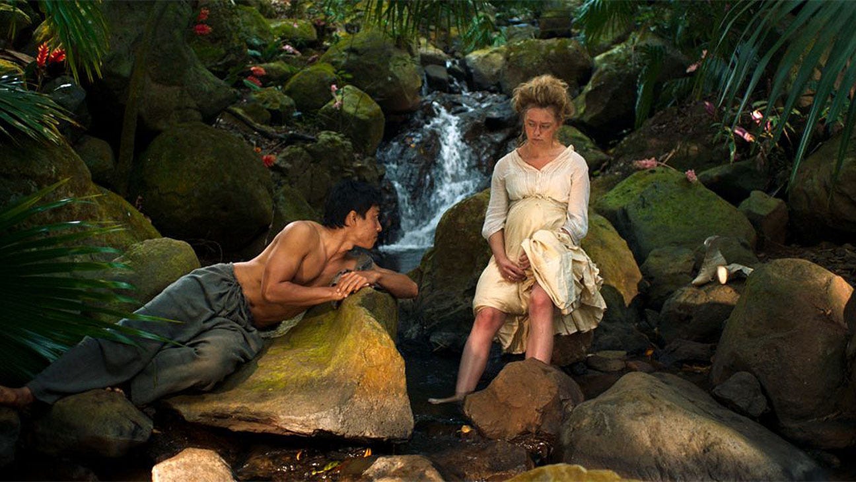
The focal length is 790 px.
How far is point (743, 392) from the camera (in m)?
4.250
